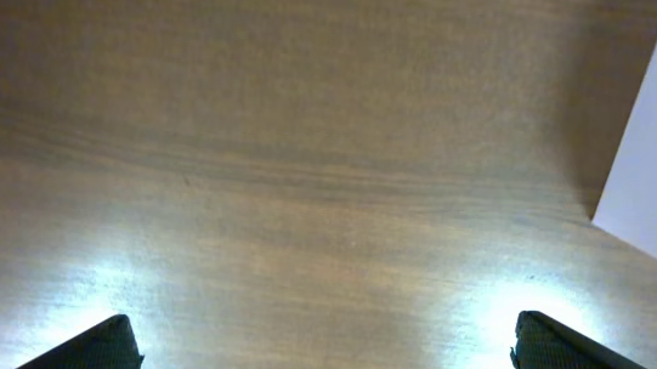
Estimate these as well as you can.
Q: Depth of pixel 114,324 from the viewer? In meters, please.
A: 0.086
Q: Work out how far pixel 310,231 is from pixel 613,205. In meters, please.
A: 0.252
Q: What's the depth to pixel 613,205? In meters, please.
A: 0.316
